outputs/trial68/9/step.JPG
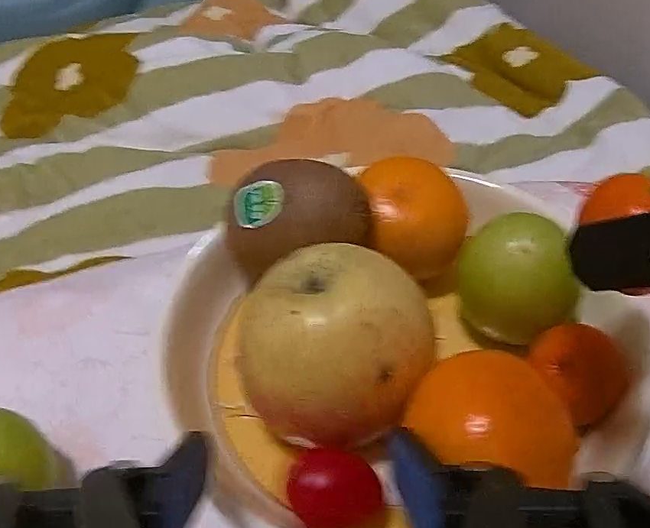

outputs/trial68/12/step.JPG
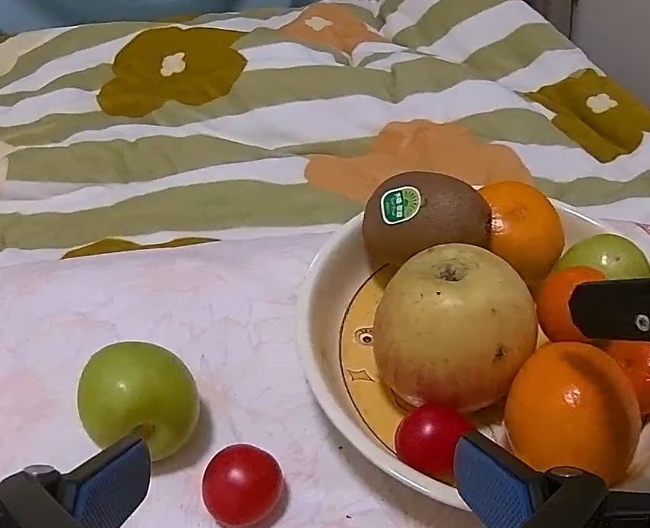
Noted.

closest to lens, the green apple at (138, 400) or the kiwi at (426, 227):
the green apple
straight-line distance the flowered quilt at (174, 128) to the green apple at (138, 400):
0.64 m
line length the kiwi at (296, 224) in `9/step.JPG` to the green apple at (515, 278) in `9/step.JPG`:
0.09 m
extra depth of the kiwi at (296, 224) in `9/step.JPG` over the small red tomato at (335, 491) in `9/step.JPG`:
0.05 m
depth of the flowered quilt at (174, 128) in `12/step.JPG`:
0.78 m
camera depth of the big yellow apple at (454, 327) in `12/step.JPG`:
0.21 m
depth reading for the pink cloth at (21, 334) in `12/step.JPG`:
0.29 m
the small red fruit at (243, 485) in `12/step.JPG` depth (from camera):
0.21 m
